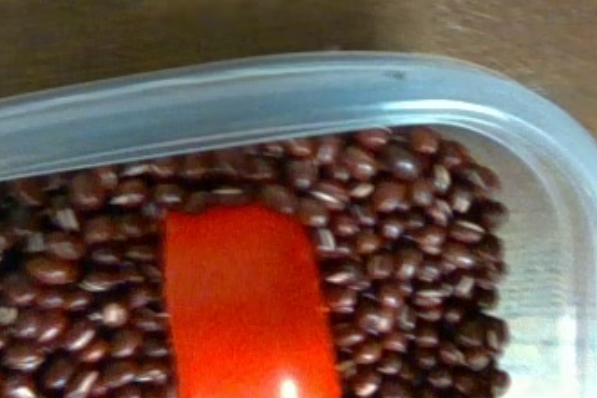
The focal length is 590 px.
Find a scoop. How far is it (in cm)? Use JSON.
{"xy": [241, 277], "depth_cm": 11.4}
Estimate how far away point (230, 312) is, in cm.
11.2
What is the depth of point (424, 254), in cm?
13.1
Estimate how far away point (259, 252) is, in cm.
11.7
